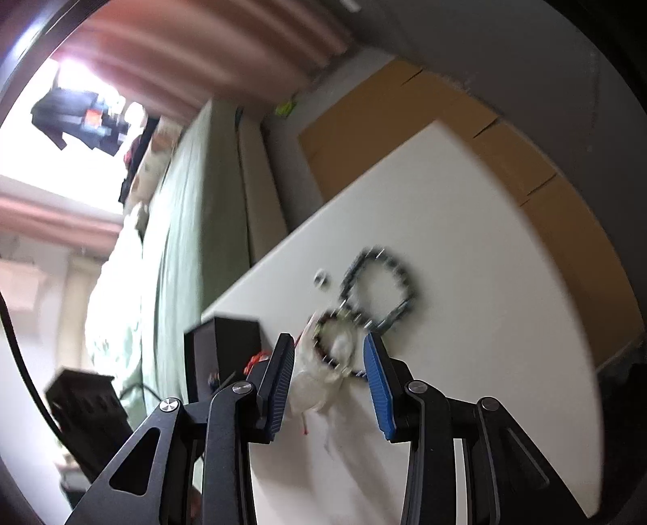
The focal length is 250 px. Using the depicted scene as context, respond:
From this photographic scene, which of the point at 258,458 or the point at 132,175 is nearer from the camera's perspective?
the point at 258,458

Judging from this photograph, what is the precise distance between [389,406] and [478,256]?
0.117 m

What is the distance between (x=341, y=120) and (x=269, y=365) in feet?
3.559

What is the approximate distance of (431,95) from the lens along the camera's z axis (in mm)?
641

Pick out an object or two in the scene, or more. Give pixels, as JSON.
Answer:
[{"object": "window", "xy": [53, 170]}]

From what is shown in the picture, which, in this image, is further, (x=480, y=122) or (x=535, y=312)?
(x=480, y=122)

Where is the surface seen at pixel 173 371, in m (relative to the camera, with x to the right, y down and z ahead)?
(-0.335, 0.204, 0.444)

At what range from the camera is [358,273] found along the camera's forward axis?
0.198 m

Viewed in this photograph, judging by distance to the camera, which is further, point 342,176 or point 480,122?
point 342,176

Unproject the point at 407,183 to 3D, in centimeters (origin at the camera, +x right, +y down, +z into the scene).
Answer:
(6.4, -7.6, 18.1)

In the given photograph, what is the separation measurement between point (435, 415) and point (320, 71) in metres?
1.578

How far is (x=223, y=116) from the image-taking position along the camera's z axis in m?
0.923

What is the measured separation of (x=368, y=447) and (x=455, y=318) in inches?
4.65

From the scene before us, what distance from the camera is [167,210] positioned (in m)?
0.826

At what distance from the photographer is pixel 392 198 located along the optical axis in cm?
18.8

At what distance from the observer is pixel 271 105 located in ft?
3.857

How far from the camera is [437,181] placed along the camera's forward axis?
6.42 inches

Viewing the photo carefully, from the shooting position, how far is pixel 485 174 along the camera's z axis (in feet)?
0.454
